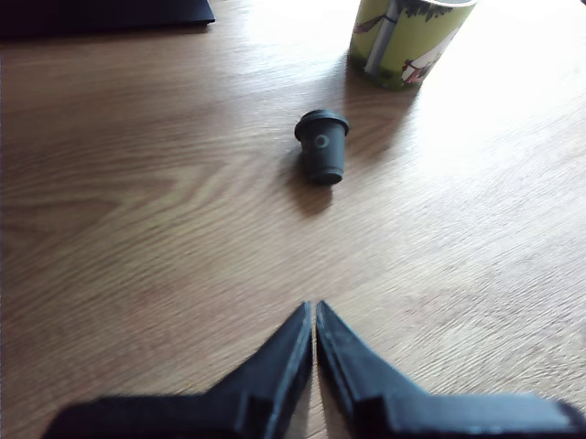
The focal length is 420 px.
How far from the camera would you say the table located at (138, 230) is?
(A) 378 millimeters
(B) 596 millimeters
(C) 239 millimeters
C
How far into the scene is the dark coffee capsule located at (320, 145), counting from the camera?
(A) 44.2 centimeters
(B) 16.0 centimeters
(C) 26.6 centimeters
C
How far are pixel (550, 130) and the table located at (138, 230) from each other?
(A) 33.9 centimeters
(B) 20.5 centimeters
A
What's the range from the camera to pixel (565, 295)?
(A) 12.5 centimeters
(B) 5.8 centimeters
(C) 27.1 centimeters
C
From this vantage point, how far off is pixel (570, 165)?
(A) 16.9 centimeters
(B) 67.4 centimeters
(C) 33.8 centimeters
C
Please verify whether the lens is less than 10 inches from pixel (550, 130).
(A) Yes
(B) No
B
